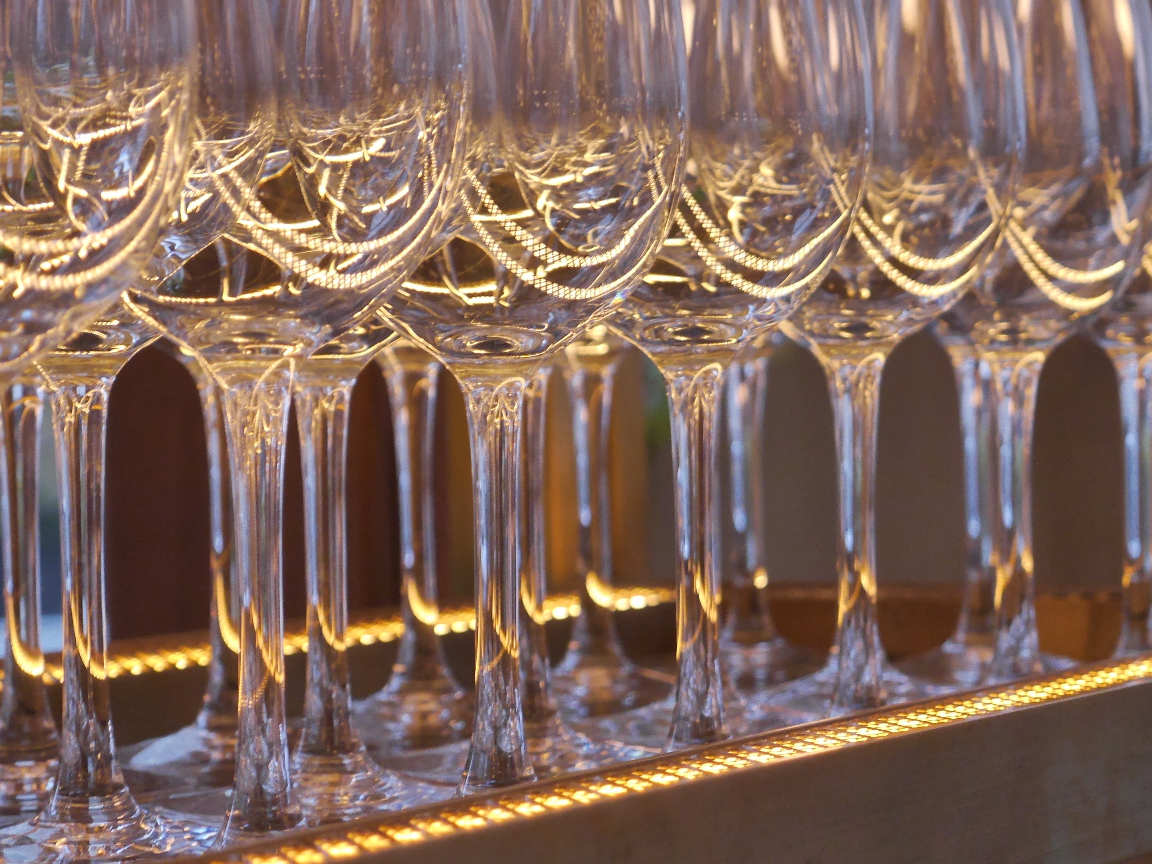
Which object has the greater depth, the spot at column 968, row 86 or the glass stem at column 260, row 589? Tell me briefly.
the spot at column 968, row 86
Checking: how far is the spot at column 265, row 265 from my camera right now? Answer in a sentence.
Its depth is about 54.8 centimeters.
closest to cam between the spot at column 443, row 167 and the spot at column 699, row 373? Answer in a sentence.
The spot at column 443, row 167 sits closer.
